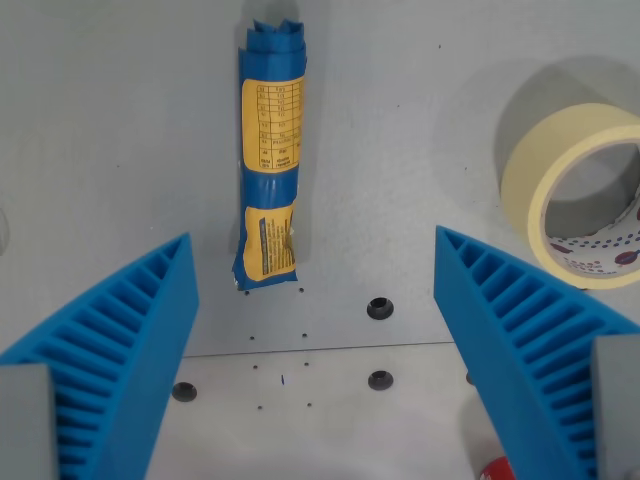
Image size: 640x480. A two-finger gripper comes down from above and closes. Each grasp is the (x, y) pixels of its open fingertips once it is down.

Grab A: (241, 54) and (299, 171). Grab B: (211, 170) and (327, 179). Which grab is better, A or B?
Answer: B

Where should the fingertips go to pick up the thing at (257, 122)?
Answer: [[224, 159], [318, 163]]

